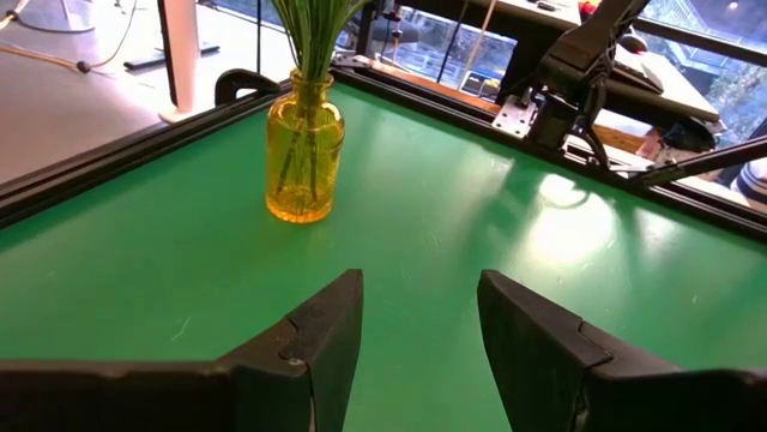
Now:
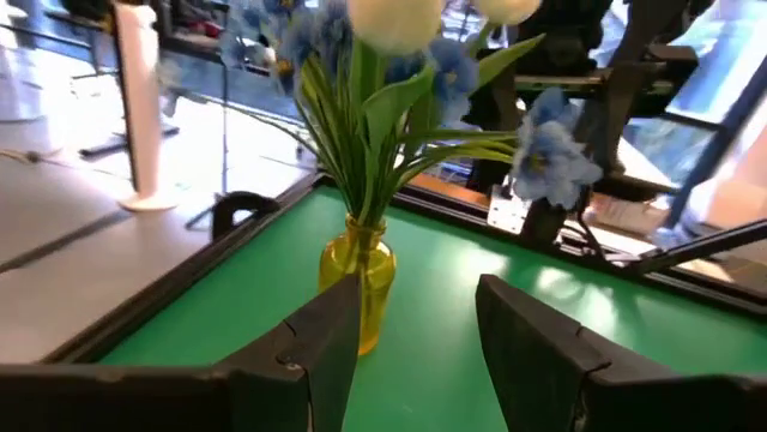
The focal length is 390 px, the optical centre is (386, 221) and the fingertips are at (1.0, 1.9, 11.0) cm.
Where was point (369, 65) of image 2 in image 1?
out of view
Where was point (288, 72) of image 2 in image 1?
out of view
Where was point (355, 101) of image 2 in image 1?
out of view
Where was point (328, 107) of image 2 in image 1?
out of view
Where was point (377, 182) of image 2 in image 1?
[326, 28]
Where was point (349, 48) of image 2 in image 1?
out of view
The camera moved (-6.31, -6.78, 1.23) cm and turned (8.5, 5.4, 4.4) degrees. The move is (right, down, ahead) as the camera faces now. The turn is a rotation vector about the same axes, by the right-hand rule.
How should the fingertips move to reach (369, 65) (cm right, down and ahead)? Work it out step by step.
Match in image 1: out of view, so can't triangulate
Estimated depth ≈ 19.9 cm
Right of the camera = (x - centre x) * depth / focal length = (369 - 386) * 19.9 / 390 = -0.9 cm
Down from the camera = (y - centre y) * depth / focal length = (65 - 221) * 19.9 / 390 = -8.0 cm
From the fingertips = (right, down, depth) - fingertips = (-0.9, -8.0, 19.9) - (1.0, 1.9, 11.0) = (-1.9, -9.9, 8.9) cm
Between the fingers? no
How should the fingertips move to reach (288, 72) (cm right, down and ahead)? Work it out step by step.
Match in image 1: out of view, so can't triangulate
Estimated depth ≈ 22.3 cm
Right of the camera = (x - centre x) * depth / focal length = (288 - 386) * 22.3 / 390 = -5.6 cm
Down from the camera = (y - centre y) * depth / focal length = (72 - 221) * 22.3 / 390 = -8.5 cm
From the fingertips = (right, down, depth) - fingertips = (-5.6, -8.5, 22.3) - (1.0, 1.9, 11.0) = (-6.6, -10.4, 11.3) cm
Between the fingers? no
